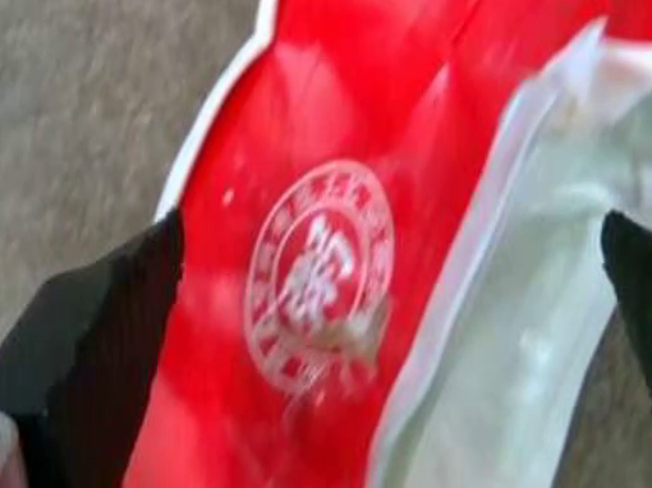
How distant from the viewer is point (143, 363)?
116 millimetres

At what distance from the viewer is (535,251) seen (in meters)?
0.122

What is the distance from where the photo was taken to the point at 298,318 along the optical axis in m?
0.133

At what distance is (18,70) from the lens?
0.214m

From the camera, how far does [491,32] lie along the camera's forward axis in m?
0.112

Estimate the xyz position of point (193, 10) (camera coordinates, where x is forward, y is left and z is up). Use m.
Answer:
(0.191, 0.041, 0.053)

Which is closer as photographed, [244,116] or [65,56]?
[244,116]

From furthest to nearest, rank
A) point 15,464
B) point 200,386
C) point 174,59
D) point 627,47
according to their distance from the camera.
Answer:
point 174,59, point 200,386, point 627,47, point 15,464

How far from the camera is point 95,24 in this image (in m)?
0.204

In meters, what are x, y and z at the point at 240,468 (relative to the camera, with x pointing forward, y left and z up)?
(0.133, 0.018, -0.036)

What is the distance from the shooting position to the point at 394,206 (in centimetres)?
12.5

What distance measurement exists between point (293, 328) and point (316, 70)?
0.045 m

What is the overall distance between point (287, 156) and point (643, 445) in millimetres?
94

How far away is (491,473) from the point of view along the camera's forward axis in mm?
134

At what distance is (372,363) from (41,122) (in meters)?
0.144

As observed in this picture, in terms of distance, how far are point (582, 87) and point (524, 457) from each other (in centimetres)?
7.8

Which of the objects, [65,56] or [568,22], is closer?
[568,22]

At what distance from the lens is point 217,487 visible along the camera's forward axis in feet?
0.446

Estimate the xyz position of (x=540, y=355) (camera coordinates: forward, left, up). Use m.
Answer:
(0.132, -0.046, -0.018)

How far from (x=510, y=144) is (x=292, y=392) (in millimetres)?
66

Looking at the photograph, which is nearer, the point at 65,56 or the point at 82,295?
the point at 82,295

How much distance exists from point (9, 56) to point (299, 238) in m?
0.138

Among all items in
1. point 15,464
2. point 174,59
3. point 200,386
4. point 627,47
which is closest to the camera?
point 15,464
